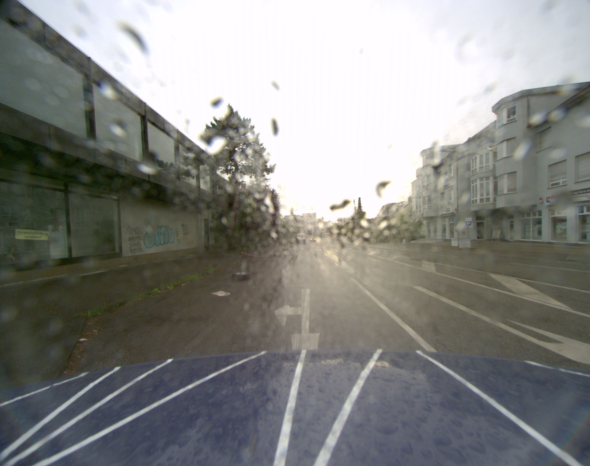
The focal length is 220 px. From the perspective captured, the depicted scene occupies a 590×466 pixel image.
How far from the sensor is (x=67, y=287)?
698 centimetres

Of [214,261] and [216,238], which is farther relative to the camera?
[216,238]

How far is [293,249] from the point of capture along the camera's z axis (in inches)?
1062

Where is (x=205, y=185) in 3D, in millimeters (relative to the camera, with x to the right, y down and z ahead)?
(-6914, -3702, 17945)

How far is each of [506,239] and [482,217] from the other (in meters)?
3.00

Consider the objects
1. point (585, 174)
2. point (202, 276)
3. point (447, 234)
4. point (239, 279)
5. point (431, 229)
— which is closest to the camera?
point (239, 279)

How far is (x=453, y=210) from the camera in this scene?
23948mm

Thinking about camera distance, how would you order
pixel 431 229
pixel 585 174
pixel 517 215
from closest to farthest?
pixel 585 174 → pixel 517 215 → pixel 431 229

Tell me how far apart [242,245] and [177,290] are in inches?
630

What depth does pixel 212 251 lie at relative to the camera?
55.2 ft

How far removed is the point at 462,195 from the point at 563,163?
313 inches

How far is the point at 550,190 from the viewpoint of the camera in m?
15.6

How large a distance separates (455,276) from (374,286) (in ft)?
11.4

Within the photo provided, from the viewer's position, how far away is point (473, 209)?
21.5 metres

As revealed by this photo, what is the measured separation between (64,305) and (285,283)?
18.2 feet

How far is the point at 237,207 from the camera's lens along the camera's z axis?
20390mm

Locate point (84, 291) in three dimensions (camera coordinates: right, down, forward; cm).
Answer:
(-596, 168, 659)

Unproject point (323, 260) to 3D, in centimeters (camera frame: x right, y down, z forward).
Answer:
(189, 182, 1441)

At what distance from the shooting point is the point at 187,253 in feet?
52.1

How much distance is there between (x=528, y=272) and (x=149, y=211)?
675 inches

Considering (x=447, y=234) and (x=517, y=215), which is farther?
(x=447, y=234)

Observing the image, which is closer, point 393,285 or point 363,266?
point 393,285

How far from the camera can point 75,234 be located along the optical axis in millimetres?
10120
